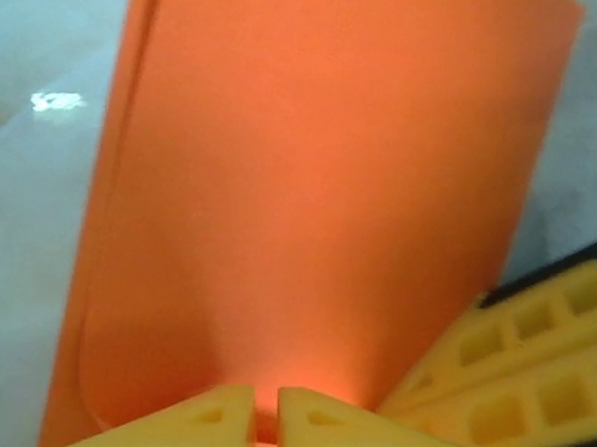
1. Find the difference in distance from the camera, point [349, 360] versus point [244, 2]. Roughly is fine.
By about 1 inch.
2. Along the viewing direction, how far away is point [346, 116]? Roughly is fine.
It's 4 inches away.
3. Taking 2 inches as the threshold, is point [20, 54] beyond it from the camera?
yes
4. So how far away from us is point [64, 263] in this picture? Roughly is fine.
Roughly 3 inches from the viewpoint.
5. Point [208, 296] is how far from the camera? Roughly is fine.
4 inches from the camera.
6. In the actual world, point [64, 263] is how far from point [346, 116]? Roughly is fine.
Approximately 2 inches.
